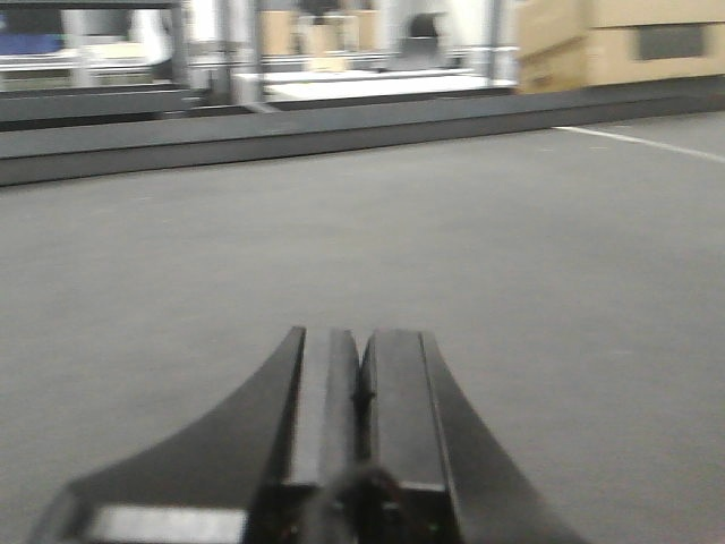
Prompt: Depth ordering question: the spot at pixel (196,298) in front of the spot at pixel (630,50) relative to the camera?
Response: yes

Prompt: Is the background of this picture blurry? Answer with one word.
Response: Yes

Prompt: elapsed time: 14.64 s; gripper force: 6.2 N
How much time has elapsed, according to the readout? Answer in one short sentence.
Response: The elapsed time is 14.64 s.

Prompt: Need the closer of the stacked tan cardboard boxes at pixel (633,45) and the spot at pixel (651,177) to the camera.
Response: the spot at pixel (651,177)

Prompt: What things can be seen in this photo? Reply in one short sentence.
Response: A dark gripper, a wide grey surface with a raised dark edge, cardboard boxes, and blurry metal frames in the background.

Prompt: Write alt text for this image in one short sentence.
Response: A dark gripper points out over a bare grey surface, with boxes and frames out of focus behind it.

